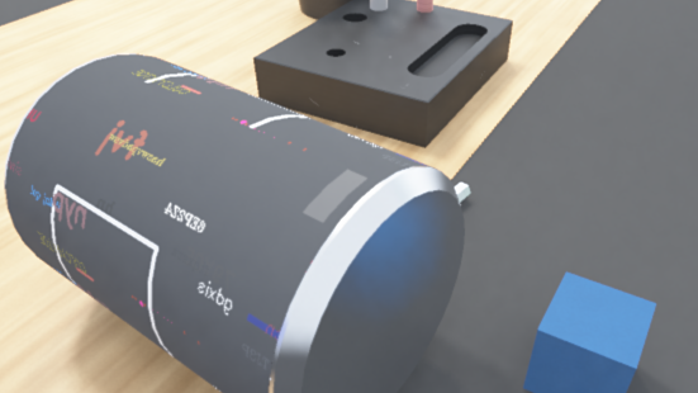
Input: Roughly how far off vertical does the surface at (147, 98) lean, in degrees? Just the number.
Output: 84
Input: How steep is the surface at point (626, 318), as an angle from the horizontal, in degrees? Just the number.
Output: 0
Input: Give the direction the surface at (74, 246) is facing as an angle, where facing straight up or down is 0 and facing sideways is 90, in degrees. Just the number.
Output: 75
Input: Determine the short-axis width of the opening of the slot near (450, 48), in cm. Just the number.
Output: 1.8
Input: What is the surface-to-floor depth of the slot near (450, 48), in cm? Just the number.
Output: 0.6
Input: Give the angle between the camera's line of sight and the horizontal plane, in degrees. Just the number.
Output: 36
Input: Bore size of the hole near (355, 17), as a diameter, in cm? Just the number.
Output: 1.4
